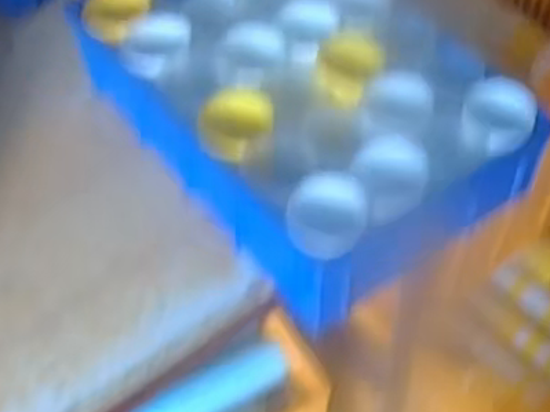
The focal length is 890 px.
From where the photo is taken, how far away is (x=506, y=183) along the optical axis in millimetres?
767

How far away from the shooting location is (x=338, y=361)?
4.289 ft

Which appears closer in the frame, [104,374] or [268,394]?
[104,374]

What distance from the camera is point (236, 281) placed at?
788 mm

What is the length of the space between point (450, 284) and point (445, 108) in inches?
18.35

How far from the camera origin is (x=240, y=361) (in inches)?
47.53

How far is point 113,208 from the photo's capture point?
33.02 inches

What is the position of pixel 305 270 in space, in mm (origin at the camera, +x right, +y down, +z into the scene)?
(24, 50, 694)

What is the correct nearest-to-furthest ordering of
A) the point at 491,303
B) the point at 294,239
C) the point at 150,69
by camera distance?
the point at 294,239 → the point at 150,69 → the point at 491,303

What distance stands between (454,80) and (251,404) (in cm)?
61.9

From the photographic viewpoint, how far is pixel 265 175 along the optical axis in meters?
0.73

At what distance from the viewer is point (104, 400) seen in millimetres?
723

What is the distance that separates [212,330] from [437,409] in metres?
0.57

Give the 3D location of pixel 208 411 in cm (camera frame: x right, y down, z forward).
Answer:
(-8.6, 27.0, 119.4)

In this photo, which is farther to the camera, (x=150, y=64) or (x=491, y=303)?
(x=491, y=303)

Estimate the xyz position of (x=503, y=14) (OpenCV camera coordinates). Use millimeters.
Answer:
(328, -276, 1251)

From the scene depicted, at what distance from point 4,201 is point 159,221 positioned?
0.15 metres

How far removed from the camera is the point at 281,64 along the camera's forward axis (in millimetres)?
798

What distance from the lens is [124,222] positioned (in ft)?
2.71

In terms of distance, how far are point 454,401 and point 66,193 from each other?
0.63 metres

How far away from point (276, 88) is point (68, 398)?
0.31 m

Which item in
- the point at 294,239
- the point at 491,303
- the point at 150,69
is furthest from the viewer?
the point at 491,303

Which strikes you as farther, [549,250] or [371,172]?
[549,250]
